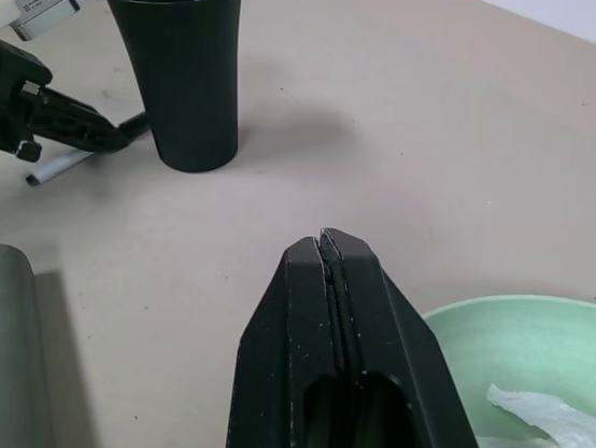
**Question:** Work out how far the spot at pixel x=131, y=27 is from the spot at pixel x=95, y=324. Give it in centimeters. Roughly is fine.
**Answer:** In the real scene, the spot at pixel x=131, y=27 and the spot at pixel x=95, y=324 are separated by 15 centimeters, point to point.

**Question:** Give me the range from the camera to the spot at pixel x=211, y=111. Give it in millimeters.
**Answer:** The spot at pixel x=211, y=111 lies at roughly 251 millimeters from the camera.

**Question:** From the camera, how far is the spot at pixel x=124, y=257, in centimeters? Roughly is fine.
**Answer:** The depth of the spot at pixel x=124, y=257 is 22 centimeters.

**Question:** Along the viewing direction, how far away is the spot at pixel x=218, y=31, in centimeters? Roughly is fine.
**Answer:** From where the picture was taken, the spot at pixel x=218, y=31 is about 22 centimeters away.

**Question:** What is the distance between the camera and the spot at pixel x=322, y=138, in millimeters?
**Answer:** Seen from the camera, the spot at pixel x=322, y=138 lies at a depth of 308 millimeters.

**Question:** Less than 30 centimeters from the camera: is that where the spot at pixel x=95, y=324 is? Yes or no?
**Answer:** yes

